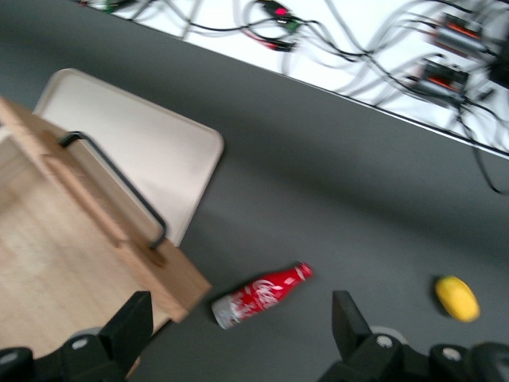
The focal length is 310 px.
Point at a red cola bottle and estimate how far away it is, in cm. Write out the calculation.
Pixel: (262, 294)
Edge pixels: (216, 317), (310, 269)
Apparent size = √((310 − 216)² + (317 − 269)²) = 106 px
Real size ≈ 18.9 cm
Depth = focal length × real size ÷ apparent size = 310 × 18.9 ÷ 106 = 55.3 cm
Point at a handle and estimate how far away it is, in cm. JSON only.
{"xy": [73, 135], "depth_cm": 35.1}
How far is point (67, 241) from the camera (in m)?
0.39
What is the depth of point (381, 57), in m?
0.63
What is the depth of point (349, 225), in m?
0.60
